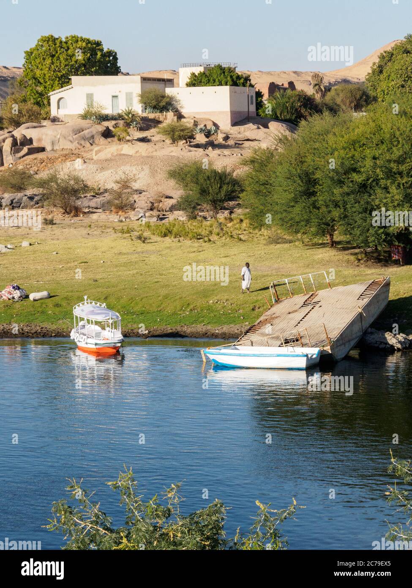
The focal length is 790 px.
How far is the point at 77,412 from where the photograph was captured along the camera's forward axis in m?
28.3

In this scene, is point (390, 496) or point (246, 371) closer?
point (390, 496)

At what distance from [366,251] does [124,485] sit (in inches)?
1660

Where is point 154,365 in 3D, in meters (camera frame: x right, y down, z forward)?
(-2.34, 3.21, 35.44)

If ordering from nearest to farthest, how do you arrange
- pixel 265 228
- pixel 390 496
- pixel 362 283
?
pixel 390 496 → pixel 362 283 → pixel 265 228

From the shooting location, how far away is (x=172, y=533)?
42.2 ft

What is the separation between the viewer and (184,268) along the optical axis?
53250 mm

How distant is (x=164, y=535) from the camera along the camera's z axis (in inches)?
510

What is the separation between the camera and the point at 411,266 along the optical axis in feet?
162

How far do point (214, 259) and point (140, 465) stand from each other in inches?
1347

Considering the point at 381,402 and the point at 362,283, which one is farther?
the point at 362,283

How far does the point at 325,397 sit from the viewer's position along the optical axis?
1184 inches

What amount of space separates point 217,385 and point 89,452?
9463 millimetres

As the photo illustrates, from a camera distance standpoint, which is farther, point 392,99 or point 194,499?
point 392,99

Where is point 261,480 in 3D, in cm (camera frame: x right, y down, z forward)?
(149, 498, 2098)

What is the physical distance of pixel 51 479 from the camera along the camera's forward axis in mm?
21125

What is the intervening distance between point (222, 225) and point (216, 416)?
43.8 m

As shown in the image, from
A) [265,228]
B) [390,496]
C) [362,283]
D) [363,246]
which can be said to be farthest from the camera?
[265,228]

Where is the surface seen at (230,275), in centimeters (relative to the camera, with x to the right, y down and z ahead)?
(159, -120, 5006)

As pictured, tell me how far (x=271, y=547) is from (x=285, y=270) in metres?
38.4

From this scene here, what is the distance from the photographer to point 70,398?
3025cm

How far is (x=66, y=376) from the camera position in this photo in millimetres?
33875
